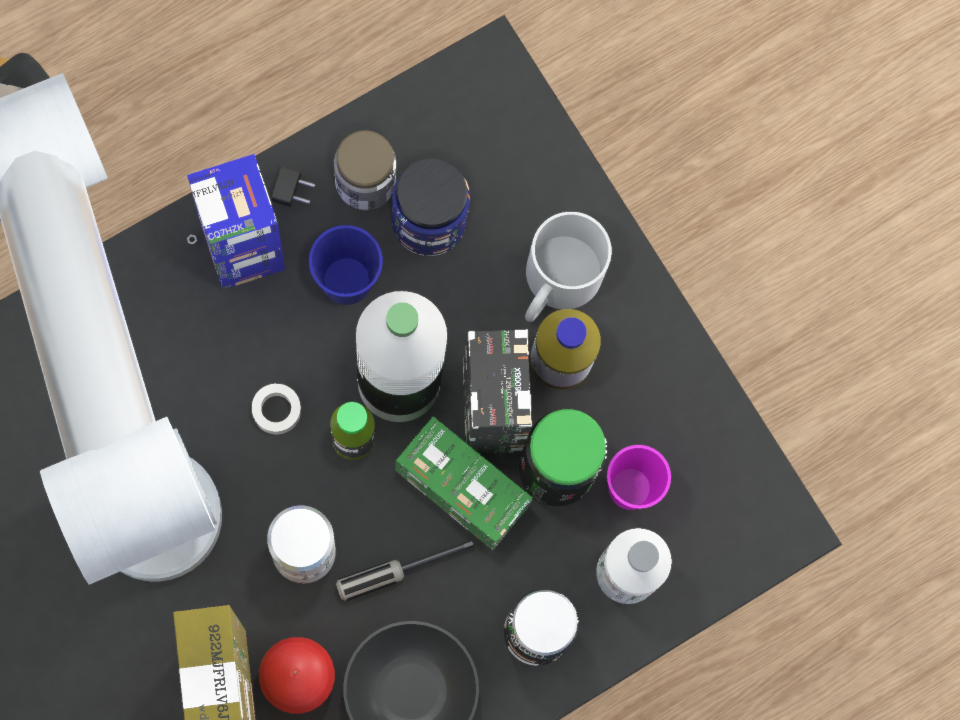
> Depth of point 286,537 from the viewer?
roughly 2.30m
> I'd like to know the distance between point 354,584 and point 639,205.
roughly 1.17m
> depth from camera for the screwdriver at pixel 387,573
roughly 2.40m
> Which is at less depth: point 579,639 or point 56,382?
point 56,382
> What's the depth of the bottle at pixel 633,566 in this frame?
roughly 2.28m
> Distance from camera to point 354,584: does it exceed 1m?
yes
> Where along the depth axis is point 13,240, counting from the camera?
roughly 2.03m
> Is point 639,205 nearer the camera than point 464,383 is?
no
